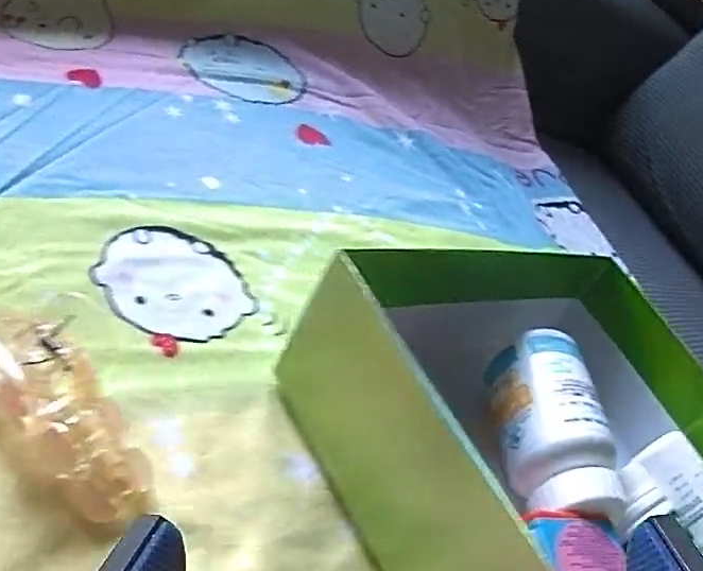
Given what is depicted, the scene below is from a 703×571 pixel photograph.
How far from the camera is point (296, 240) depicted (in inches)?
14.24

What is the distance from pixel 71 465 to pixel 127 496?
0.02m

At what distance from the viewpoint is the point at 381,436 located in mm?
225

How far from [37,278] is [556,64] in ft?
2.10

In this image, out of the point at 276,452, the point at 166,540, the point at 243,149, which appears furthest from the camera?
the point at 243,149

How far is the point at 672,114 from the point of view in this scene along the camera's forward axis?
0.73 metres

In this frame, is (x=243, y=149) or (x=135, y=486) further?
(x=243, y=149)

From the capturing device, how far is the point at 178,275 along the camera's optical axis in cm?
30.8

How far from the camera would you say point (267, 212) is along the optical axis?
1.211ft

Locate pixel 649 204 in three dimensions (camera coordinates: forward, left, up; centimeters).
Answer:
(74.5, -36.4, 10.6)

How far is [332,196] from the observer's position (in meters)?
0.41

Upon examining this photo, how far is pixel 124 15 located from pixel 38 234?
0.902 feet

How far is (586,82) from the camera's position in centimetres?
75.2

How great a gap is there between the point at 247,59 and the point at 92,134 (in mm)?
179

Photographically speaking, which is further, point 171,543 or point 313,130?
point 313,130

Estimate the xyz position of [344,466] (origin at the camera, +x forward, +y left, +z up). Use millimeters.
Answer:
(244, 3, -69)

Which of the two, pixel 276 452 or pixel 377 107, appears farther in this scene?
pixel 377 107

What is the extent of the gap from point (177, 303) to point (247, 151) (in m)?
0.15

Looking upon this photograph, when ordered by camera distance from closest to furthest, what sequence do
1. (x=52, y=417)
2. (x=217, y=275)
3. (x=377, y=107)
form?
(x=52, y=417) < (x=217, y=275) < (x=377, y=107)

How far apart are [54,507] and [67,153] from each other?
210 mm

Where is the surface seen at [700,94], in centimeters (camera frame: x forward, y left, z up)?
(71.1, -42.6, 24.8)

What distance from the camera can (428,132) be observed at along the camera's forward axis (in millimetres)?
535

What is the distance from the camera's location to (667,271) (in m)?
0.63
